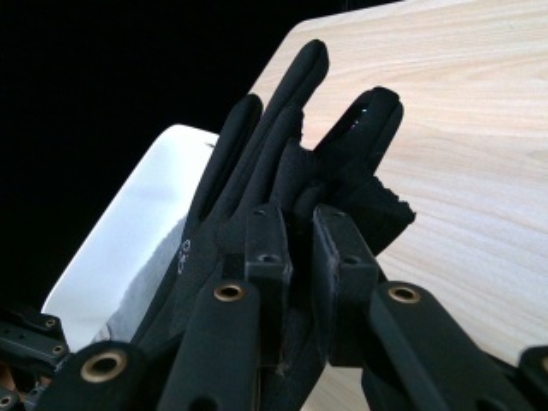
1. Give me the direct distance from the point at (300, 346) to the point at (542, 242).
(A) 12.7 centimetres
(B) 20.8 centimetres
B
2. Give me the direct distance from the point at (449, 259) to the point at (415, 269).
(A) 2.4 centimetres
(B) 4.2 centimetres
A
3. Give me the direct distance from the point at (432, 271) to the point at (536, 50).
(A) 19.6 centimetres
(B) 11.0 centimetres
A
